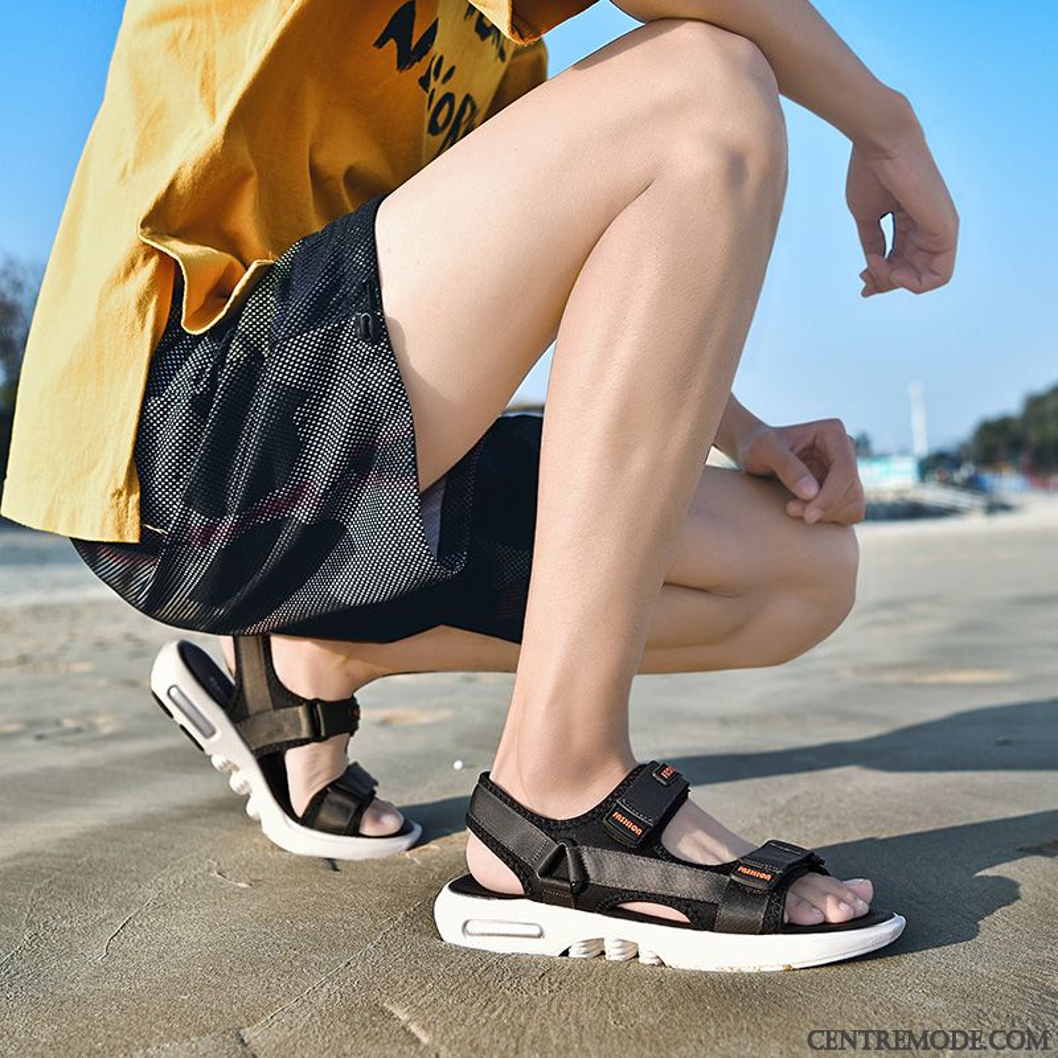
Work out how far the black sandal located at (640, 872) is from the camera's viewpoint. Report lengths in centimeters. 109.5
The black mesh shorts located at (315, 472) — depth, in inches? 45.7
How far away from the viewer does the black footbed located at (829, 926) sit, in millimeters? 1065
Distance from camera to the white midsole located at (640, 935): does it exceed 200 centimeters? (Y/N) N.
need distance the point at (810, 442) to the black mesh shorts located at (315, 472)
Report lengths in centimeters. 43.8
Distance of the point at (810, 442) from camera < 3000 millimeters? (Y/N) Y.
